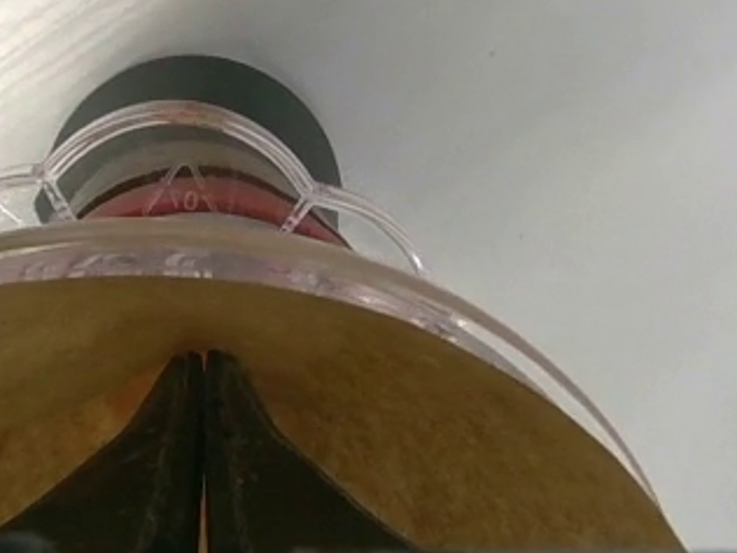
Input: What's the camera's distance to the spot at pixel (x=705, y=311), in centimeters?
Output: 32.7
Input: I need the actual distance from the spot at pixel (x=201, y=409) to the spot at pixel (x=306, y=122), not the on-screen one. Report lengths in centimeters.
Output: 16.9
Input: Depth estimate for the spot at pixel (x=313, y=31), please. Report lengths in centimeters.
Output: 26.9
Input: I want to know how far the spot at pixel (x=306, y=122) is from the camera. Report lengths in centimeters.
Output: 27.4
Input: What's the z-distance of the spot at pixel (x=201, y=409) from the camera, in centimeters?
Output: 11.7
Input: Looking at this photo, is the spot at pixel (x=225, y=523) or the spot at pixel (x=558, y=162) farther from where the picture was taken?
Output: spot at pixel (x=558, y=162)
